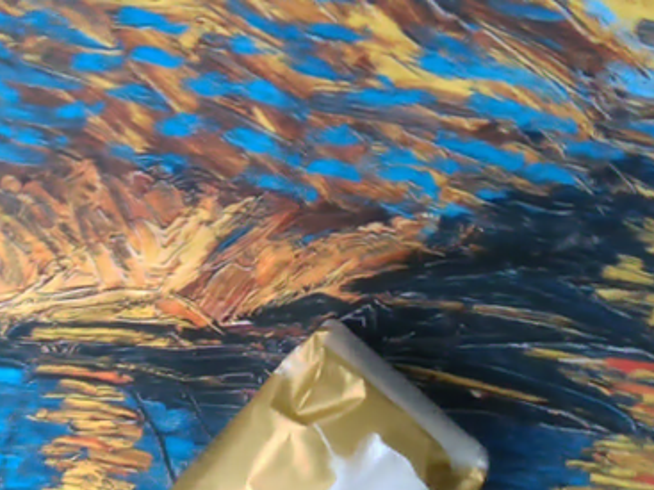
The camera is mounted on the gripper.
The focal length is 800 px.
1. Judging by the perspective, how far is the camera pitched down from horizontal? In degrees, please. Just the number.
82
